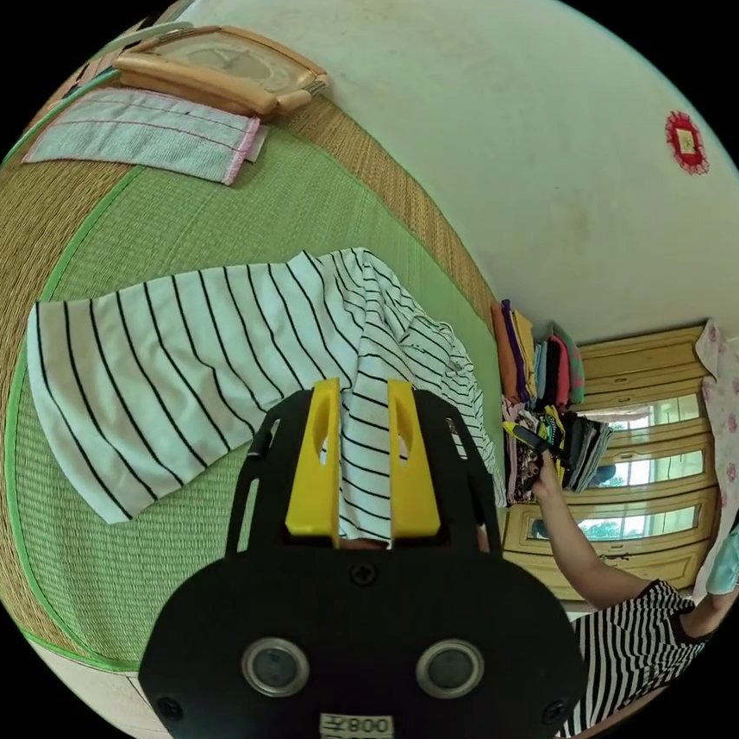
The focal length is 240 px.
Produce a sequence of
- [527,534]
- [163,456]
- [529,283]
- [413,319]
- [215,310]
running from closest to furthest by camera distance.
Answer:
[163,456], [215,310], [413,319], [529,283], [527,534]

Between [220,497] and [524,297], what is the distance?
183.2 centimetres

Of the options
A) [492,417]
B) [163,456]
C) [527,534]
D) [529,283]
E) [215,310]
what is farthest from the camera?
[527,534]

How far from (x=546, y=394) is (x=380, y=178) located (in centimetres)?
174.5

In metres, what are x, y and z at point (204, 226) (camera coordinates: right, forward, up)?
(-0.212, 0.244, 0.194)

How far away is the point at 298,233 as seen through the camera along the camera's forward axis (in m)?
0.360

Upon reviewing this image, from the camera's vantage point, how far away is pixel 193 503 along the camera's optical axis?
7.71 inches

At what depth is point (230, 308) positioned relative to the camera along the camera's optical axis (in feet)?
0.827

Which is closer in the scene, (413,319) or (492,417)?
(413,319)

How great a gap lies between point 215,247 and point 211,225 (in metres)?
0.036

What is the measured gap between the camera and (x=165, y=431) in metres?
0.172

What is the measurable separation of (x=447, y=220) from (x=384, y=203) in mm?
537

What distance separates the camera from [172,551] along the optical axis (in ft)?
0.522

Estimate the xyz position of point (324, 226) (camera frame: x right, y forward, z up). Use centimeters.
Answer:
(-8.1, 40.8, 26.8)

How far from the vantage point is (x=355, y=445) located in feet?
1.026

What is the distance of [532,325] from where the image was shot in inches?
66.76

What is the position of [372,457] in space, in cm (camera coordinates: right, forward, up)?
(0.4, 31.3, -11.8)

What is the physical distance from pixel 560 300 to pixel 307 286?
1.796 metres

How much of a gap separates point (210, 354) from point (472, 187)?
110.0 centimetres

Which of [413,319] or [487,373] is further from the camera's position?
[487,373]

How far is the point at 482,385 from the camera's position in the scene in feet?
3.044

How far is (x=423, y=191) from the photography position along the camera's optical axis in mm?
836

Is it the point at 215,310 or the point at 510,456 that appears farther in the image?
the point at 510,456
